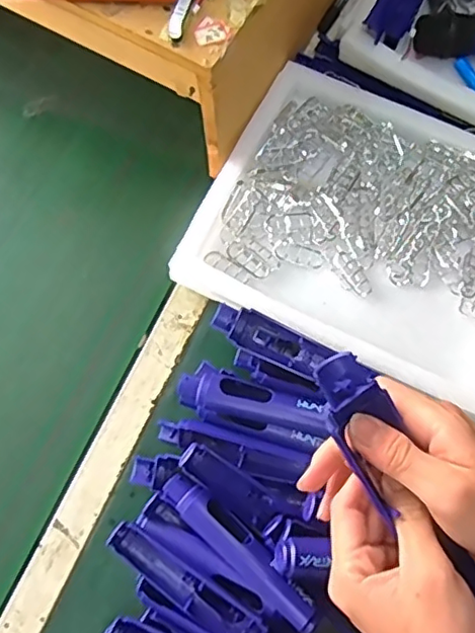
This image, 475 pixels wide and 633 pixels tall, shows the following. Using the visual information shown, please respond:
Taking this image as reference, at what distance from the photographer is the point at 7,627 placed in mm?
578

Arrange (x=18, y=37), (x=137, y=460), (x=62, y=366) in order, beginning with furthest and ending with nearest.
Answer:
(x=18, y=37) > (x=62, y=366) > (x=137, y=460)

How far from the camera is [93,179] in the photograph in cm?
69.7

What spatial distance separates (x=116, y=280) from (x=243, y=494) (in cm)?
26.8

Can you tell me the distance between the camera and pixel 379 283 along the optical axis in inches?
24.63

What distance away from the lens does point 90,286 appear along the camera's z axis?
673 millimetres

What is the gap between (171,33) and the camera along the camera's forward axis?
49.5 cm

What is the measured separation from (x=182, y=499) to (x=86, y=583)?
0.12 m

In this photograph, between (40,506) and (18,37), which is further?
(18,37)

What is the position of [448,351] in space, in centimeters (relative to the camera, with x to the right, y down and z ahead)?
(21.2, 3.5, 60.6)

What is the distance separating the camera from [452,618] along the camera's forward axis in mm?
301

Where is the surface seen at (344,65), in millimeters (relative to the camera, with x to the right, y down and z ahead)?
(127, -297, 692)

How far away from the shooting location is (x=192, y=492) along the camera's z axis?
0.57 meters

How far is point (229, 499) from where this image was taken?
568 mm

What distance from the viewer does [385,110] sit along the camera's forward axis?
0.66 metres

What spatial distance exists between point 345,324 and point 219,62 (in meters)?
0.28

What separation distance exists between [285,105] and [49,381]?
15.83 inches

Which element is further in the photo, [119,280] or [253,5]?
[119,280]

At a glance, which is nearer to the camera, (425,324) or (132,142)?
(425,324)

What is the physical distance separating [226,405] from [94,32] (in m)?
0.36

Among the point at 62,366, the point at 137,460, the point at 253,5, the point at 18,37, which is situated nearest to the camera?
the point at 253,5

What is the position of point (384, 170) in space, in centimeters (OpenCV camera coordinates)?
(16.2, -16.1, 65.2)

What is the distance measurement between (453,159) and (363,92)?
12.6 cm
